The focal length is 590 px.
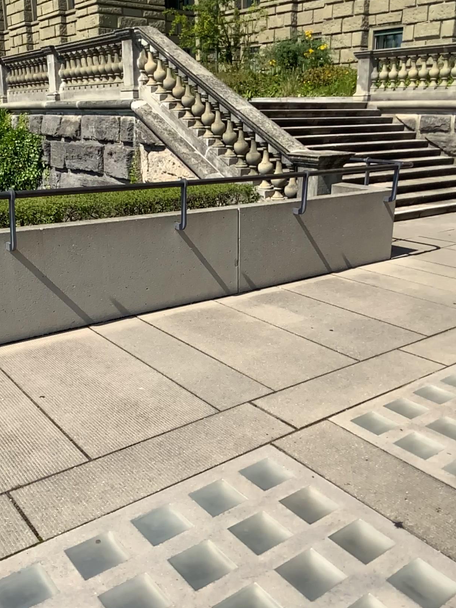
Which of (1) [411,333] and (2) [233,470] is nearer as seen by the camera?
(2) [233,470]

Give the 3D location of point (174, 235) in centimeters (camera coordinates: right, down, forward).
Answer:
(-43, -56, 480)

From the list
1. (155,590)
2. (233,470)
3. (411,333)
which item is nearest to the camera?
(155,590)

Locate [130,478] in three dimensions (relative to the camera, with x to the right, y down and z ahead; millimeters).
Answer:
(-424, 758, 2606)

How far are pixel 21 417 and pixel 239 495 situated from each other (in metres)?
1.30

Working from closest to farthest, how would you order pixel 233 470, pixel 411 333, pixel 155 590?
pixel 155 590
pixel 233 470
pixel 411 333

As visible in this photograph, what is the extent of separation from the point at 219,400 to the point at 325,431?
2.10 feet

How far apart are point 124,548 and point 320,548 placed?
71 cm

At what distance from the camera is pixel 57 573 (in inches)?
82.0

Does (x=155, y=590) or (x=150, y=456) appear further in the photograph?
(x=150, y=456)

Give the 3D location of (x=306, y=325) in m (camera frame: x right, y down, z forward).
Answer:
(0.59, 0.16, 4.47)

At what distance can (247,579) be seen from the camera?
6.75ft

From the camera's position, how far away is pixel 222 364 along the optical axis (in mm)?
3809

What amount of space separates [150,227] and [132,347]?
1093mm

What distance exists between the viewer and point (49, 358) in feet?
12.6

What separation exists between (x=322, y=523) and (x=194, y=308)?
2.73 metres

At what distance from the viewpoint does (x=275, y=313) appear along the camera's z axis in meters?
4.72

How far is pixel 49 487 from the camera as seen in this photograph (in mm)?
2546

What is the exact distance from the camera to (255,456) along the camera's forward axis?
2.77 meters

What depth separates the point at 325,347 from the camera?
406 centimetres

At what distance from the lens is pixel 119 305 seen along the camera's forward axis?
4583 millimetres

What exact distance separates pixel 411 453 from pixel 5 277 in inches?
110
